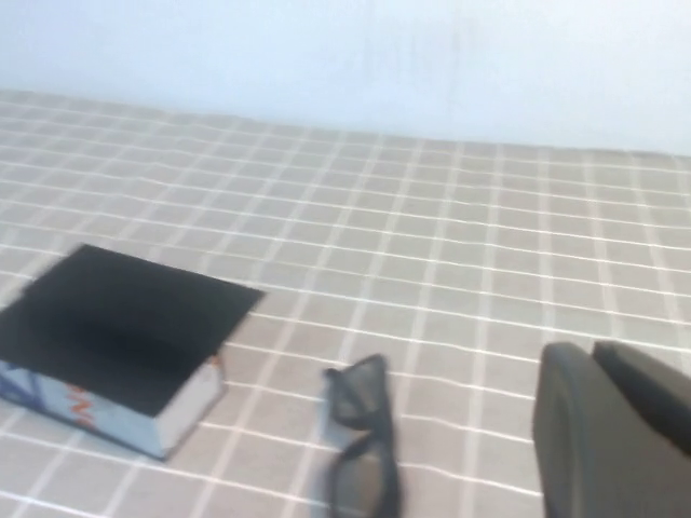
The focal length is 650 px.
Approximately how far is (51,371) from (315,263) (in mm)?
247

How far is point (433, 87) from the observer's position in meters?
0.759

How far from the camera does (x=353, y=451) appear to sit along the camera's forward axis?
15.75 inches

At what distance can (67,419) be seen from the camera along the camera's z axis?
0.413 metres

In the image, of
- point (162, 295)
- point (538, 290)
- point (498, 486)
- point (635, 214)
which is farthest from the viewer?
point (635, 214)

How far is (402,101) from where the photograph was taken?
77.5 centimetres

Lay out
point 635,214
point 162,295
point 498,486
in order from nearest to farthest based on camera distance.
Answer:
point 498,486
point 162,295
point 635,214

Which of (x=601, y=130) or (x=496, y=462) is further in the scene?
(x=601, y=130)

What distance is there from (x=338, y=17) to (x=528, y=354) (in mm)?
456

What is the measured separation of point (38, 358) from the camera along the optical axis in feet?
1.345

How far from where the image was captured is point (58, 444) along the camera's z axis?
15.91 inches

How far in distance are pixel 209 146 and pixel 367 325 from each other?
15.49 inches

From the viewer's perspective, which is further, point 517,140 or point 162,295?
point 517,140

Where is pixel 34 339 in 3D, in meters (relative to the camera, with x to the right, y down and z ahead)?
(-0.196, 0.048, 0.426)

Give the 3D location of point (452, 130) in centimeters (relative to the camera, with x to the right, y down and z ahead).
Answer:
(14.0, -16.4, 78.0)

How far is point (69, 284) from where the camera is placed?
1.562 ft

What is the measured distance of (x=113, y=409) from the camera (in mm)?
387

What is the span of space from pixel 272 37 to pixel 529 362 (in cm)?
50.1

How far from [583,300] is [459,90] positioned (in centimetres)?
32.1

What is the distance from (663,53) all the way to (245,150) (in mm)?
475

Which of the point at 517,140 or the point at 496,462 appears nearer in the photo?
the point at 496,462

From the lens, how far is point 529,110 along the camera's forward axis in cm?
75.1

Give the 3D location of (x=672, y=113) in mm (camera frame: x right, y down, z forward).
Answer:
(369, -168, 721)
